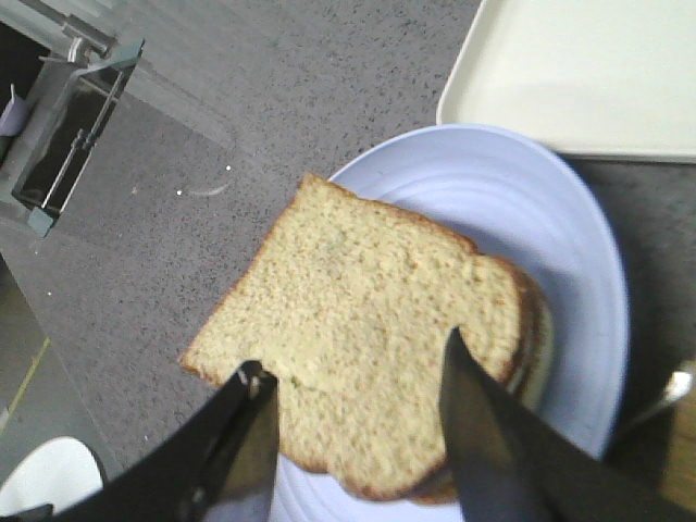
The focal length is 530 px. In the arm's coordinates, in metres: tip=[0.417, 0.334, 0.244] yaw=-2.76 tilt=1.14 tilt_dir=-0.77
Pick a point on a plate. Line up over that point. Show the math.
Plate: pixel (486, 182)
Going straight down, the gripper lands at: (574, 476)
Error right in the image ~ 0.001 m
Error up in the image ~ 0.120 m
Image right, in the arm's axes = (cos(yaw), sin(yaw)) = (cos(-2.76), sin(-2.76)) = (-0.928, -0.372)
Image up, in the arm's axes = (-sin(yaw), cos(yaw)) = (0.372, -0.928)
Move = error right * image right + error up * image up = 0.001 * (-0.928, -0.372) + 0.120 * (0.372, -0.928) = (0.044, -0.112) m
Goal = tip + move = (0.417, 0.334) + (0.044, -0.112) = (0.461, 0.222) m
Length of the move = sqrt(0.044**2 + (-0.112)**2) = 0.120 m
Lined up before moving (within 0.02 m)? 0.120 >= 0.02, so no
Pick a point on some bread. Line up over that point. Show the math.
Bread: pixel (346, 303)
Going straight down, the gripper lands at: (574, 476)
Error right in the image ~ -0.054 m
Error up in the image ~ 0.067 m
Image right, in the arm's axes = (cos(yaw), sin(yaw)) = (cos(-2.76), sin(-2.76)) = (-0.928, -0.372)
Image up, in the arm's axes = (-sin(yaw), cos(yaw)) = (0.372, -0.928)
Move = error right * image right + error up * image up = -0.054 * (-0.928, -0.372) + 0.067 * (0.372, -0.928) = (0.075, -0.042) m
Goal = tip + move = (0.417, 0.334) + (0.075, -0.042) = (0.492, 0.292) m
Length of the move = sqrt(0.075**2 + (-0.042)**2) = 0.086 m
Lined up before moving (within 0.02 m)? 0.086 >= 0.02, so no
